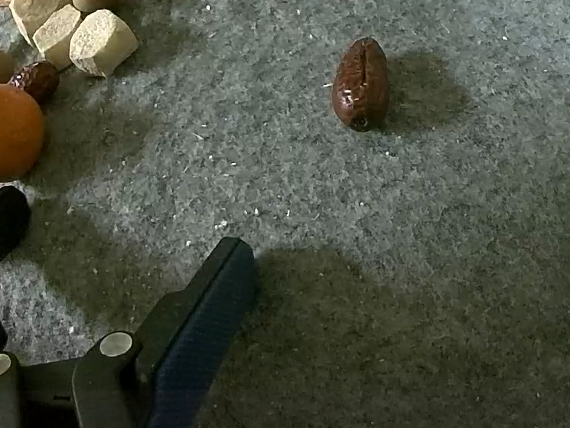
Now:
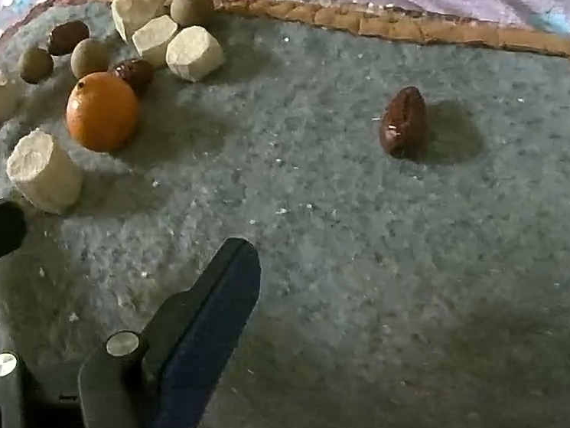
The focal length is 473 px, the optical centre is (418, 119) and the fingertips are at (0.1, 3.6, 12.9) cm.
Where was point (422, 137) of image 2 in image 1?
[388, 99]
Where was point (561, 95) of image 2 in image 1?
[553, 25]
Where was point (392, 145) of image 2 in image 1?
[351, 114]
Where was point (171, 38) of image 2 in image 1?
[73, 30]
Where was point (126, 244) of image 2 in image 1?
[47, 293]
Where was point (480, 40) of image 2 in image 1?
out of view
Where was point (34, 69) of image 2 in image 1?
out of view
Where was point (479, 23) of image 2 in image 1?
out of view
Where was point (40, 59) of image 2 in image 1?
out of view
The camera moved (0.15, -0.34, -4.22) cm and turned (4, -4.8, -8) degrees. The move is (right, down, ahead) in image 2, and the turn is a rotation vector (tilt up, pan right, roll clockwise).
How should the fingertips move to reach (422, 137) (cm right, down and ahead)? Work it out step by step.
Same point in image 1: (388, 99)
Lens distortion: small
With the camera's turn undone = (388, 99) rotated by (-4, 4.8, 8) degrees = (428, 131)
Disparity in x = 428 − 422 = 6 px, too small to triangulate
Depth ≈ 18.0 cm
Right of the camera = (x − centre x) × depth ÷ focal length = (422 − 418) × 18.0 ÷ 473 = 0.2 cm
Down from the camera = (y − centre y) × depth ÷ focal length = (137 − 119) × 18.0 ÷ 473 = 0.7 cm
From the fingertips = (right, down, depth) − fingertips = (0.2, 0.7, 18.0) − (0.1, 3.6, 12.9) = (0.1, -2.9, 5.1) cm
Would the fingertips close on that exact spot? no
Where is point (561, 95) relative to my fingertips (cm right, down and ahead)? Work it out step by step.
Same point in image 1: (553, 25)
Lens distortion: small
With the camera's turn undone = (553, 25) rotated by (-4, 4.8, 8) degrees = (605, 79)
Disparity in x = 605 − 561 = 44 px
Pixels from centre = 605 − 418 = 187 px
Depth = (focal length × move right − pixels from centre × move ahead) ÷ disparity = (473 × 0.15 − 187 × (-4.22)) ÷ 44 = (70.95 − (-789.14)) ÷ 44 = 860.09 ÷ 44 = 19.5 cm
Right of the camera ≈ 6.1 cm
Down from the camera ≈ -1.1 cm
From the fingertips = (right, down, depth) − fingertips = (6.1, -1.1, 19.5) − (0.1, 3.6, 12.9) = (6.0, -4.7, 6.6) cm
Would the fingertips close on that exact spot? no
